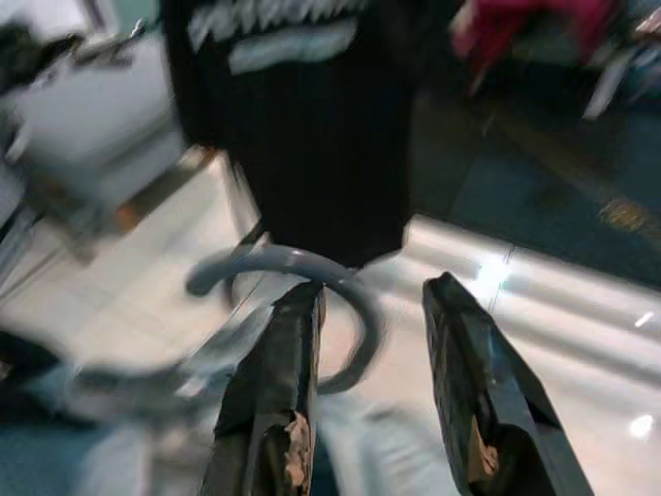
Please determine whether the spot at 308,41 is closer to the camera than the spot at 454,262.
Options: Yes | No
Yes
What depth would a depth sensor at the camera report for the spot at 344,50?
Options: 22.5 inches | 14.4 inches | 9.2 inches | 5.9 inches
22.5 inches
For my depth test, please say which of the spot at 325,38 and the spot at 157,308 is the farther object.
Options: the spot at 157,308 | the spot at 325,38
the spot at 157,308
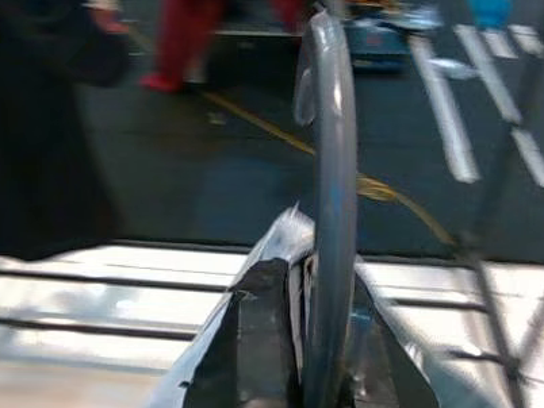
Please determine whether the spot at 46,322 is closer to the camera than the spot at 223,391.
Options: Yes | No
No
What depth would a depth sensor at the camera report for the spot at 299,307?
Options: 1.6 inches | 0.8 inches | 3.2 inches
3.2 inches
For my depth test, please say which of the spot at 487,318 and the spot at 470,226 is the farther object.
Options: the spot at 487,318 | the spot at 470,226
the spot at 470,226
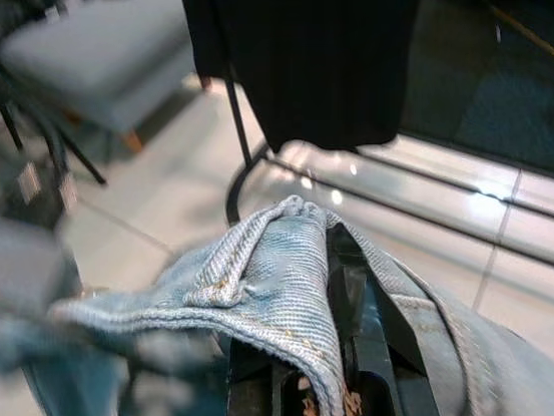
Please determine whether the spot at 339,337 is closer to the camera than the spot at 338,231.
Options: Yes | No
Yes
What depth would a depth sensor at the camera report for the spot at 462,363?
Options: 2.8 inches | 4.0 inches
4.0 inches
For my depth test, please say which of the spot at 306,78 and the spot at 285,258 is the farther object.
Options: the spot at 285,258 | the spot at 306,78
the spot at 306,78
